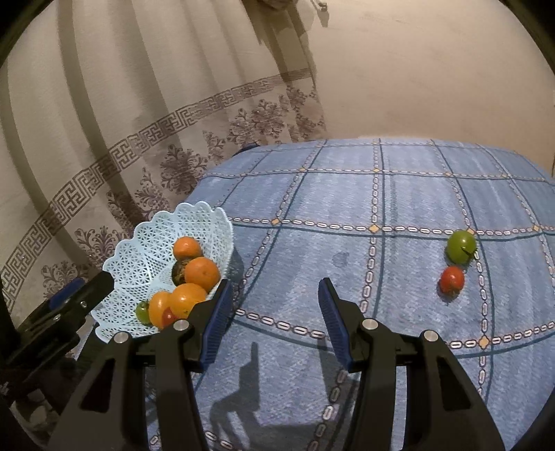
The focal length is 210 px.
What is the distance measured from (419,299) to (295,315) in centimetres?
11.5

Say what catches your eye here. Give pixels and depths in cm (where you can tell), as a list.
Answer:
- blue patterned cloth [382, 195]: 25.9 cm
- red tomato [451, 279]: 13.2 cm
- green tomato [460, 246]

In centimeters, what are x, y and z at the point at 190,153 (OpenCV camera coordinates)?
(-19.4, -17.1, 43.7)

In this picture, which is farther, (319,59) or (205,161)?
(319,59)

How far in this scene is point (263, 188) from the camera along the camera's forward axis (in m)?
0.347

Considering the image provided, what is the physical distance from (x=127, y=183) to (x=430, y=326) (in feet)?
1.526

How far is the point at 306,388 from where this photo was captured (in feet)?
0.429

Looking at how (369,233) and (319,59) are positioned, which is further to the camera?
(319,59)

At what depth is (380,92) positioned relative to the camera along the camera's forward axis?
2.478 feet

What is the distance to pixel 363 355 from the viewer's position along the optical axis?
0.207ft

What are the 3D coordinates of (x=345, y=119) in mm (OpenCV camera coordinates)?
(350, -547, 933)

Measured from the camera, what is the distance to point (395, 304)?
0.517 ft

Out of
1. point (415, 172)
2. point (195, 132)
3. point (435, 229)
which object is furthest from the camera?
point (195, 132)

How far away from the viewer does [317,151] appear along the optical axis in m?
0.414

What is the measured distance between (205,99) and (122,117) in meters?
0.272

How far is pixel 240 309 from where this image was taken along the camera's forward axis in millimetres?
200

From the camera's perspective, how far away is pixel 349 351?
0.214ft

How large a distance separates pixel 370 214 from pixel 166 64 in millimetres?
505
